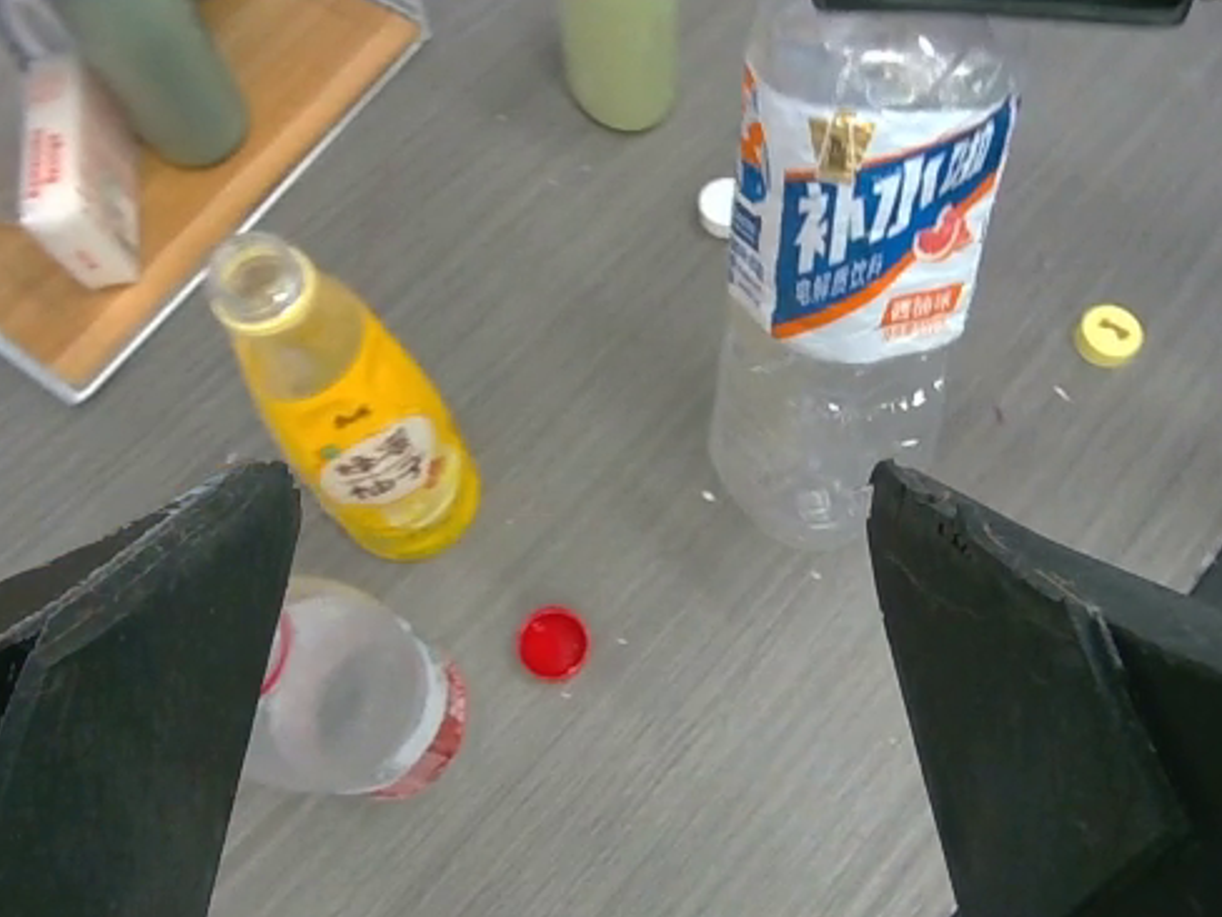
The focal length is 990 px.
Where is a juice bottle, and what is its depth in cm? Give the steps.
Position in the image: (359, 419)
Endpoints: (273, 437), (405, 349)
Apparent size = sqrt((405 - 273)**2 + (437 - 349)**2) = 159 px
Actual size ~ 5.5 cm
Distance = focal length * actual size / apparent size = 990 * 5.5 / 159 = 34.2 cm
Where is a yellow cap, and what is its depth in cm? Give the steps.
Position in the image: (1108, 334)
Endpoints: (1084, 312), (1132, 360)
Apparent size = sqrt((1132 - 1084)**2 + (360 - 312)**2) = 68 px
Actual size ~ 3.3 cm
Distance = focal length * actual size / apparent size = 990 * 3.3 / 68 = 48.0 cm
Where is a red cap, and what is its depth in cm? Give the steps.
Position in the image: (554, 642)
Endpoints: (527, 617), (580, 670)
Apparent size = sqrt((580 - 527)**2 + (670 - 617)**2) = 75 px
Actual size ~ 3.3 cm
Distance = focal length * actual size / apparent size = 990 * 3.3 / 75 = 43.6 cm
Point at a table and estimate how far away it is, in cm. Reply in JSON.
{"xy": [624, 840], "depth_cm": 41.1}
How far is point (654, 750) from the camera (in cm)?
42.6
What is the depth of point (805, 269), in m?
0.251
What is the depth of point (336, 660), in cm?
26.4
